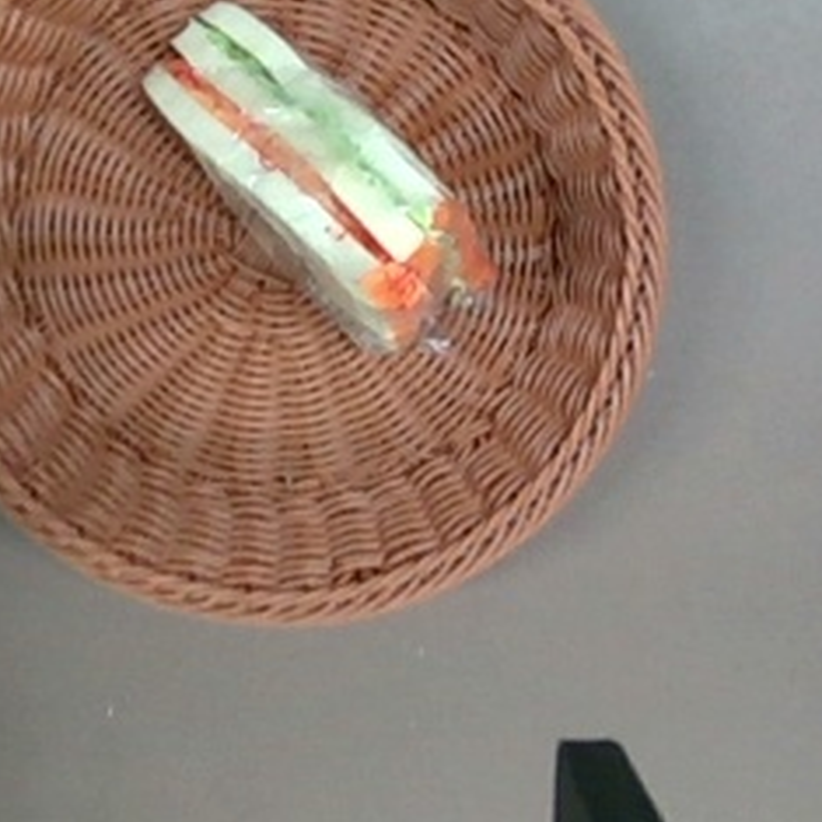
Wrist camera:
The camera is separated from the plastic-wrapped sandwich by 430 millimeters.
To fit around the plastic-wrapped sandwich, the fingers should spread 50 millimeters.
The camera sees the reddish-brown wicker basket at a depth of 562 millimeters.
